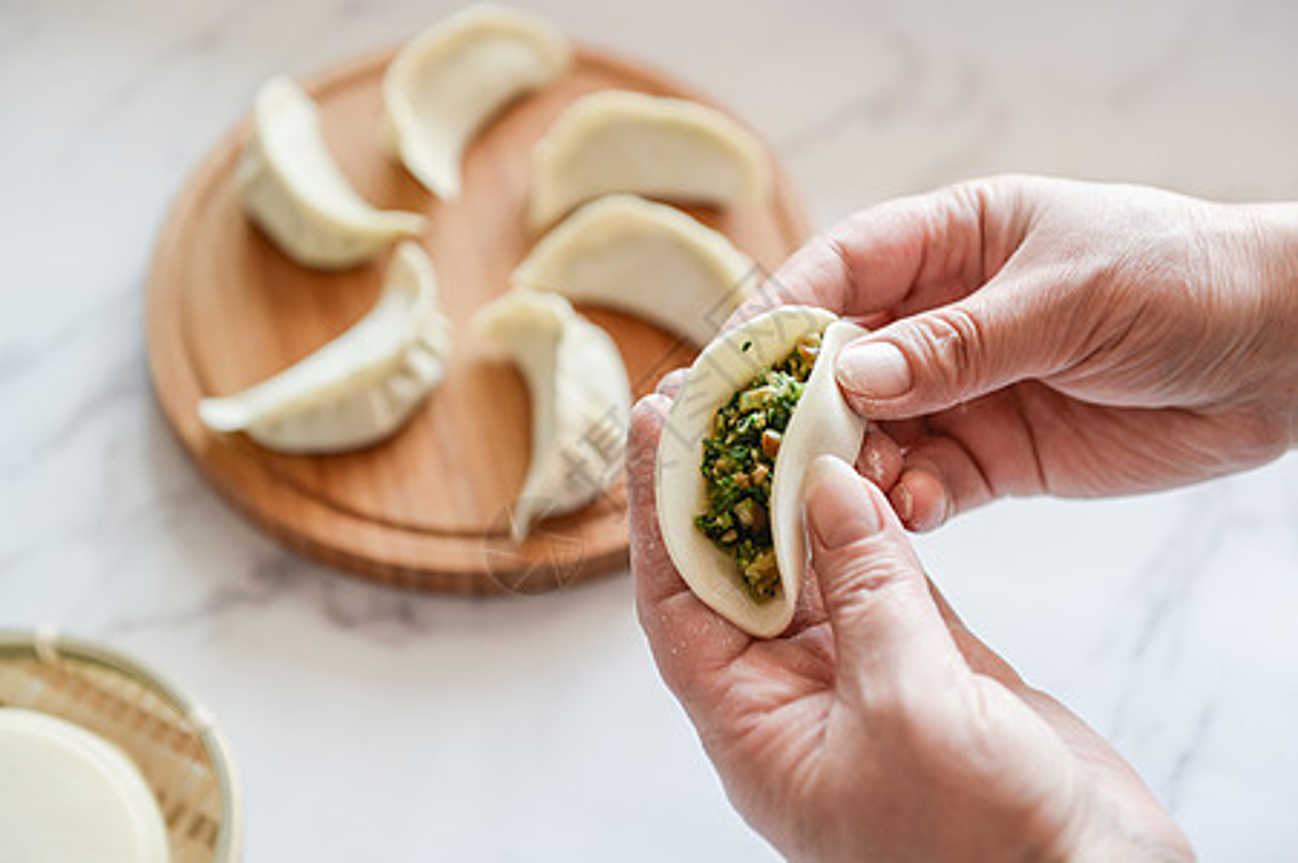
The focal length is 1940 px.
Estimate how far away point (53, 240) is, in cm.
70.2
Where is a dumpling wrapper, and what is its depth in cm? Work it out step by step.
Pixel: (790, 464)
Opposite edges: (718, 611), (790, 306)
Size in the image = √((790 - 718)² + (611 - 306)²) = 313 px
True size ≈ 8.2 cm
Distance from the camera = focal length · true size / size in the image = 1940 · 8.2 / 313 = 50.8 cm
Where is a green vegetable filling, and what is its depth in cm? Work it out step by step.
Pixel: (752, 467)
Opposite edges: (749, 594), (804, 338)
Size in the image = √((804 - 749)² + (594 - 338)²) = 262 px
True size ≈ 6.9 cm
Distance from the camera = focal length · true size / size in the image = 1940 · 6.9 / 262 = 51.1 cm
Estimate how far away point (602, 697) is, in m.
0.622
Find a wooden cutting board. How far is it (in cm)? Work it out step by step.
Pixel: (476, 401)
Opposite edges: (171, 418), (804, 228)
Size in the image = √((804 - 171)² + (418 - 228)²) = 661 px
True size ≈ 22.6 cm
Distance from the camera = focal length · true size / size in the image = 1940 · 22.6 / 661 = 66.3 cm
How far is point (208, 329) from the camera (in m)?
0.669
